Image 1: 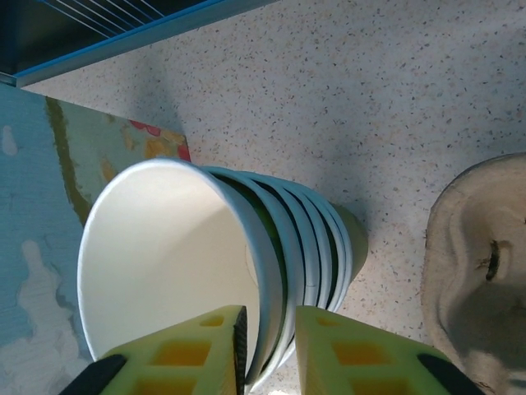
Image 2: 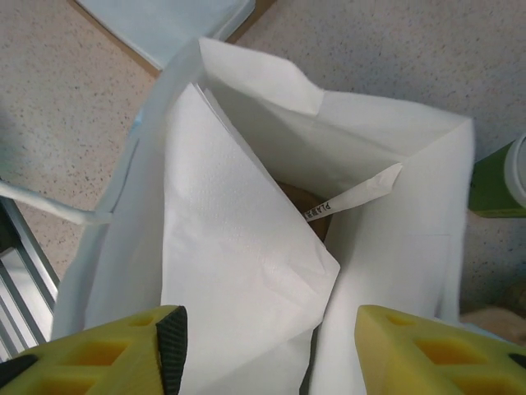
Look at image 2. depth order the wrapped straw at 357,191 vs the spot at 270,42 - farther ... the spot at 270,42
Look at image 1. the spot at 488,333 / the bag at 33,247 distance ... 25.2 cm
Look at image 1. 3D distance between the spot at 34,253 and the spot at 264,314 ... 17.4 cm
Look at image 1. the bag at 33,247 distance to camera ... 19.3 cm
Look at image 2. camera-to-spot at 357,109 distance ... 12.3 cm
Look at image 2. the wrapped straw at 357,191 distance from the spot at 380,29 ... 32.5 cm
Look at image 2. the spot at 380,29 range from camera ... 41.6 cm
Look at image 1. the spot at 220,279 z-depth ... 17.3 cm
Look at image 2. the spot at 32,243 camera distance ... 37.5 cm
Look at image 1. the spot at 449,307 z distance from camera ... 14.7 cm
